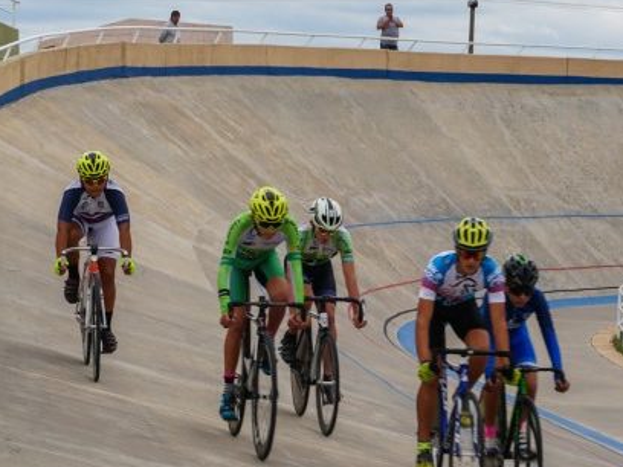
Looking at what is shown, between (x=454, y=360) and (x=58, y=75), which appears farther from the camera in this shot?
(x=58, y=75)

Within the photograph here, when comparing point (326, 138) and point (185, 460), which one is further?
point (326, 138)

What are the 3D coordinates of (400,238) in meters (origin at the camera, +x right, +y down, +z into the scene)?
(1.65, 0.10, 29.76)

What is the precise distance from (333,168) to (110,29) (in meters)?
5.13

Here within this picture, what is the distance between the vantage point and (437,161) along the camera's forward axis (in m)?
33.9

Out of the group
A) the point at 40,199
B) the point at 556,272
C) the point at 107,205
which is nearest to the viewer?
the point at 107,205

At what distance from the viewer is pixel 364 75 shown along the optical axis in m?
36.5

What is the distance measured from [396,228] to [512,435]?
21.0m

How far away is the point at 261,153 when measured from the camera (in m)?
30.1

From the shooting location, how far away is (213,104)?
31.1 metres

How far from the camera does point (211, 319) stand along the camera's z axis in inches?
635

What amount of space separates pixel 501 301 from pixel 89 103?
18.6m

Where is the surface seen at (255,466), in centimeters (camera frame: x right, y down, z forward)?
(-31, 129, 889)

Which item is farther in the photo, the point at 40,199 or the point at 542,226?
the point at 542,226

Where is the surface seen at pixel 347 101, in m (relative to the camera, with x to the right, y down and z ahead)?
(0.78, -2.86, 34.87)

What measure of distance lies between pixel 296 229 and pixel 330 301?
800mm

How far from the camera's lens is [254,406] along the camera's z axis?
9210 millimetres

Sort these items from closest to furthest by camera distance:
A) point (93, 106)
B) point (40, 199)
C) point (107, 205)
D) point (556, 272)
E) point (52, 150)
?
point (107, 205), point (40, 199), point (52, 150), point (93, 106), point (556, 272)

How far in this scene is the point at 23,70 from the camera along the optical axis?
2462 centimetres

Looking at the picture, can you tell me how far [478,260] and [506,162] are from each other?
26680 mm

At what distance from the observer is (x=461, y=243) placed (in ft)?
28.7

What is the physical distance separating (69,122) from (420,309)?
54.5 ft

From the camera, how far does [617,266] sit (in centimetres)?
3347
